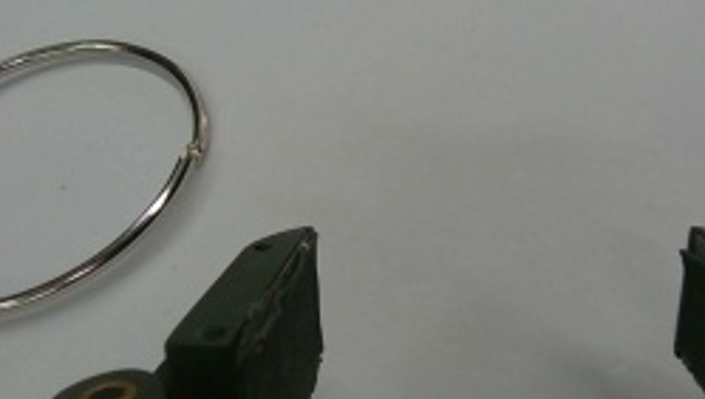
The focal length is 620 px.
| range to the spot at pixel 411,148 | 15.7 centimeters |
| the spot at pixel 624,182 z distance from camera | 14.0 centimeters |
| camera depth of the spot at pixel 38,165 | 17.6 centimeters |
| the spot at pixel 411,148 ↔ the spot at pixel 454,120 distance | 1.4 centimeters |
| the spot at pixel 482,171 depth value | 14.9 centimeters |
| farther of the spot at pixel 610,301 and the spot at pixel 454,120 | the spot at pixel 454,120 |
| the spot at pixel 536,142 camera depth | 15.1 centimeters |
